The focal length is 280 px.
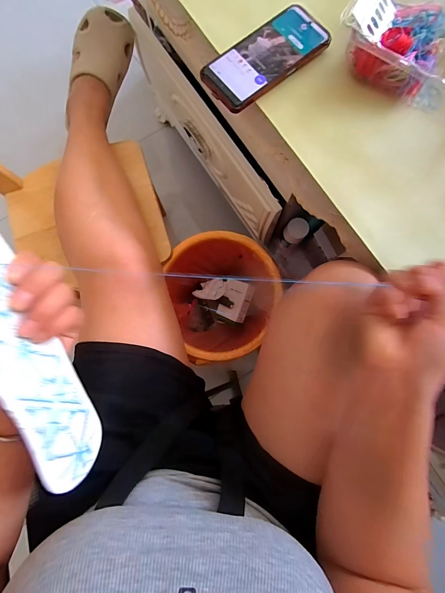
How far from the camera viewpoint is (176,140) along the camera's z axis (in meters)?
1.011

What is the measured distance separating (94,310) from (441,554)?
3.636ft

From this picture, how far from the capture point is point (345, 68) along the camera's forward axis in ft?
1.198

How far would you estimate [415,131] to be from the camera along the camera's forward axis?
34.9cm

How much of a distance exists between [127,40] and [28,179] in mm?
359

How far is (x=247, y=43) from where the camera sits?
362 millimetres

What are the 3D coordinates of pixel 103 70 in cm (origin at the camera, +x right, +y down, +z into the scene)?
(-25.3, -48.0, 58.7)

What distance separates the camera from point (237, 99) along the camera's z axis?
1.131ft

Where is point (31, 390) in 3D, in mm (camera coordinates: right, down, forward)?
(-147, 72, 214)

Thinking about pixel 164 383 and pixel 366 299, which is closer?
pixel 366 299

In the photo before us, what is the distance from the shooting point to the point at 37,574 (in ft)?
0.662

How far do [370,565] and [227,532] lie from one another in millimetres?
131

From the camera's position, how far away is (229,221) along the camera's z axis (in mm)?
1156

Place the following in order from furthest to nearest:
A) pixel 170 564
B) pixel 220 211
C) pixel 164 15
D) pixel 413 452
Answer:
1. pixel 220 211
2. pixel 164 15
3. pixel 413 452
4. pixel 170 564

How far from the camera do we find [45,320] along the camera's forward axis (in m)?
0.222

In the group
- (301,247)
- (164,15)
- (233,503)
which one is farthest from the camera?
(301,247)

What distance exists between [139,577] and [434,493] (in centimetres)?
73.2

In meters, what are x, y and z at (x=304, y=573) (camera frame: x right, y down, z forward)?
(0.065, 0.220, 0.219)

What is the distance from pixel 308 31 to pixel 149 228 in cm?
37.8

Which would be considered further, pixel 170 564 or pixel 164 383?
pixel 164 383

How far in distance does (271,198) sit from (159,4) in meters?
0.350

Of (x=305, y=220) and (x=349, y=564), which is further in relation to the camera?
(x=305, y=220)

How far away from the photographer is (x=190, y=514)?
247 mm
